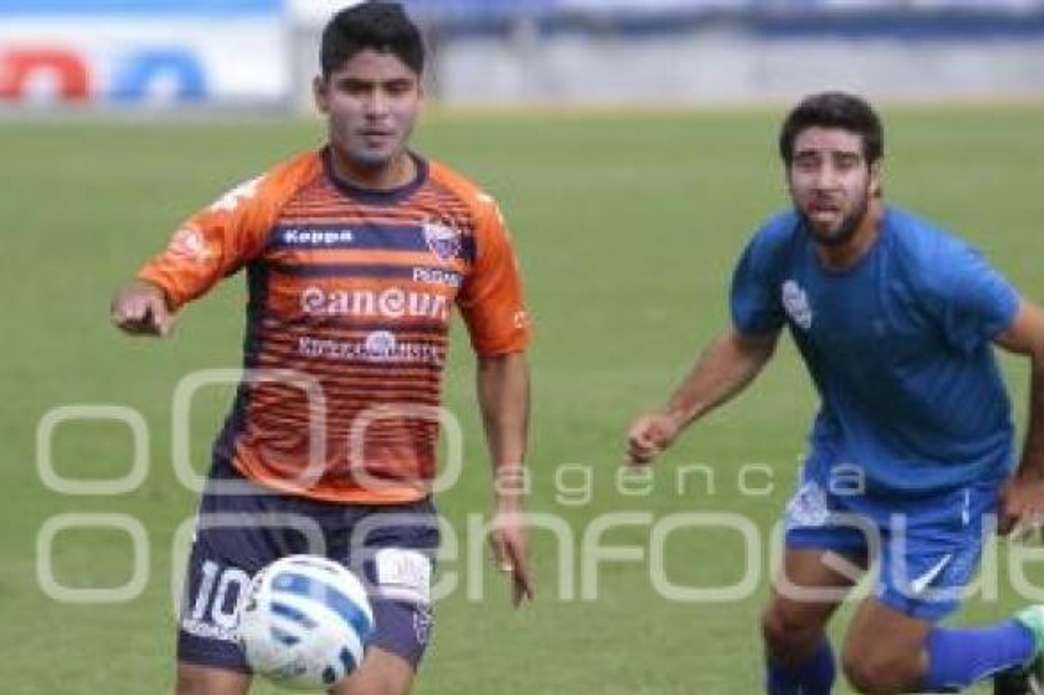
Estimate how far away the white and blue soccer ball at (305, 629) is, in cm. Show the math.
Endpoints: (235, 623), (375, 623)
Physical size ≈ 29.3 cm
Size in the image = 375 - 235 = 140 px
Focal length ≈ 7470 px
Depth = focal length * physical size / size in the image = 7470 * 29.3 / 140 = 1563.4 cm
